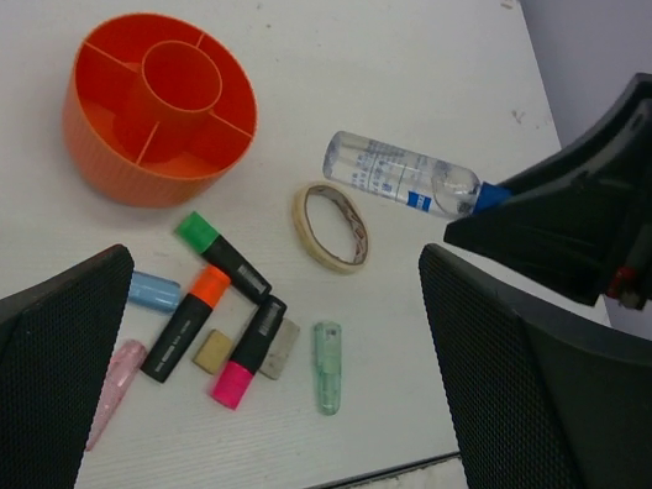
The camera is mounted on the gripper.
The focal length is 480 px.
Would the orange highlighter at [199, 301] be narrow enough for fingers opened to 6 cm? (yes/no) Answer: yes
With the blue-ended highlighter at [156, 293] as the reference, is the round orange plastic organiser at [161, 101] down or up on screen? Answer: up
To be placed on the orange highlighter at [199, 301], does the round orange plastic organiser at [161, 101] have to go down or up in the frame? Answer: down
